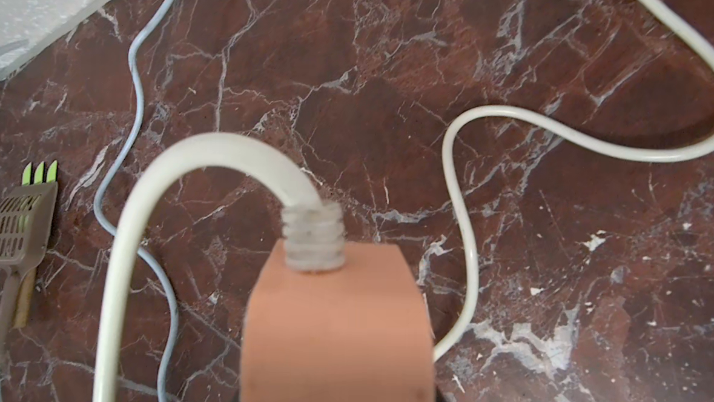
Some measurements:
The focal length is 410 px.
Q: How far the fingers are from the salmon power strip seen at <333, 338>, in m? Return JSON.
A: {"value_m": 0.031}
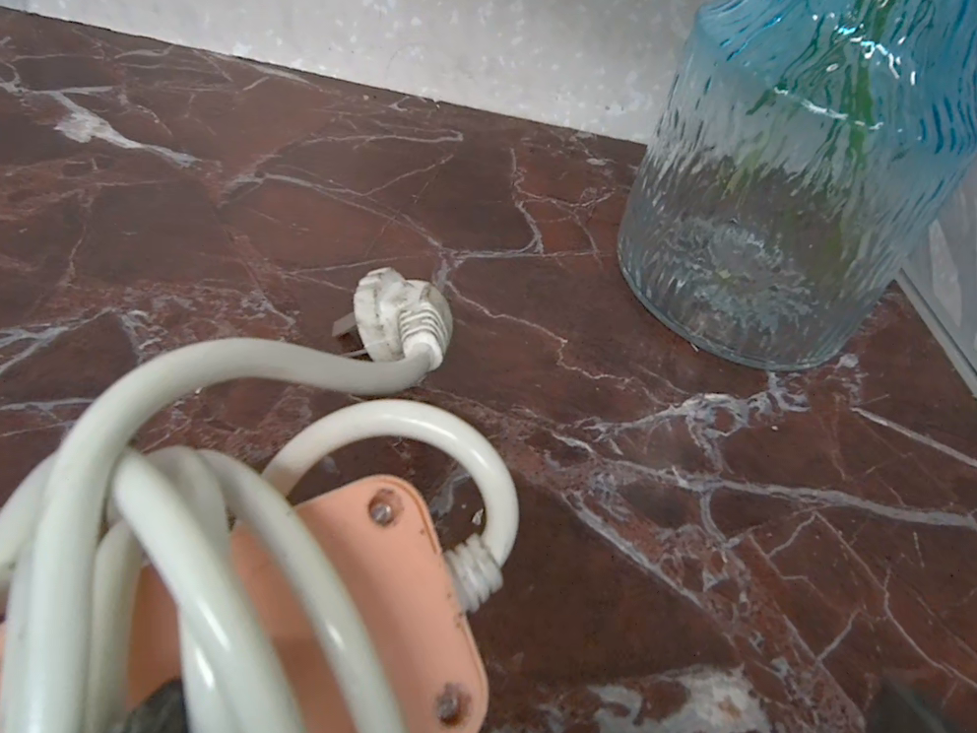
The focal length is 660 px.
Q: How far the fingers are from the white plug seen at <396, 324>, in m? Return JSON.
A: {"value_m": 0.140}
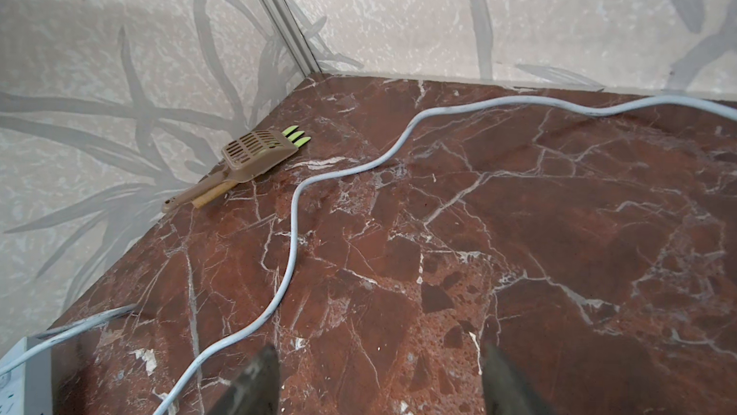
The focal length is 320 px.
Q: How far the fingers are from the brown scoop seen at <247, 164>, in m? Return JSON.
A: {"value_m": 0.408}
